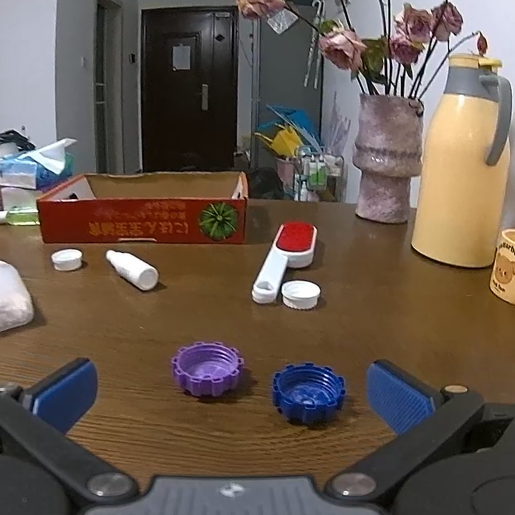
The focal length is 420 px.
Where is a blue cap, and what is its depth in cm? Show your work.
Location: (308, 391)
Edge pixels: (271, 388), (344, 400)
Span in pixels = √((344 − 271)² + (400 − 388)²) = 74 px
Physical span ≈ 5.3 cm
Distance = focal length × physical span ÷ span in pixels = 420 × 5.3 ÷ 74 = 30.1 cm
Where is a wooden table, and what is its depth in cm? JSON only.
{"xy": [512, 353], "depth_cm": 34.6}
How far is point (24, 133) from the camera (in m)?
2.755
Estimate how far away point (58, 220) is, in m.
0.604
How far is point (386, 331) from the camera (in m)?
0.394
